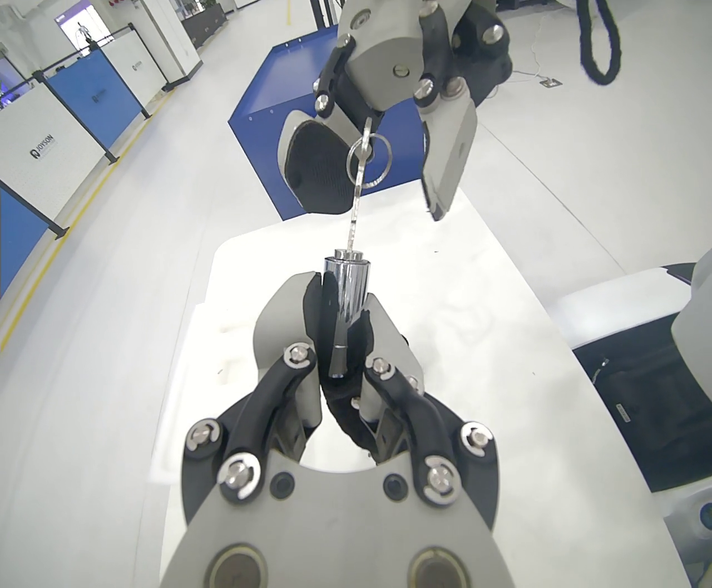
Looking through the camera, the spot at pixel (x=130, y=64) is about 3985mm away.
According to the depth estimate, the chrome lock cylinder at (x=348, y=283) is 111mm from the camera.
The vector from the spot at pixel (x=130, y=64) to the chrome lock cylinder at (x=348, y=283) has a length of 6481mm.
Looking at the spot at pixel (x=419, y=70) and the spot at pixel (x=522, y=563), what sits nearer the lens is the spot at pixel (x=419, y=70).
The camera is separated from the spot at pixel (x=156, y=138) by 3413mm.
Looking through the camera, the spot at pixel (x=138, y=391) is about 1259mm away.
